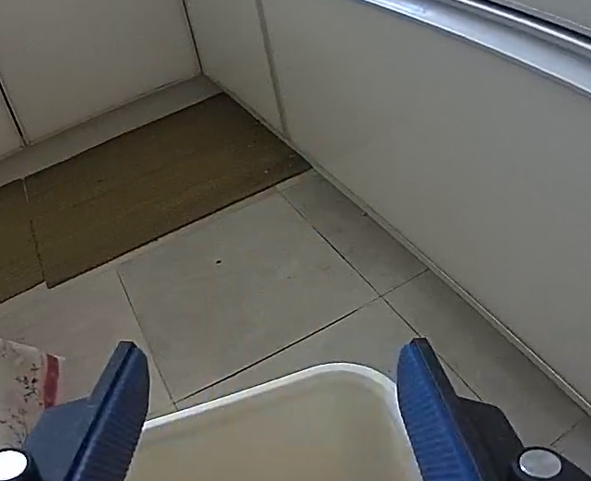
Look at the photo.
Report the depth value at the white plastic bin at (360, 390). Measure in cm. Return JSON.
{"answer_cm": 34.1}
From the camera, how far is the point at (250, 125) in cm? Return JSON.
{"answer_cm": 111.5}
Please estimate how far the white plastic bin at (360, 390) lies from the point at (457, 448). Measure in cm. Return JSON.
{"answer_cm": 26.7}
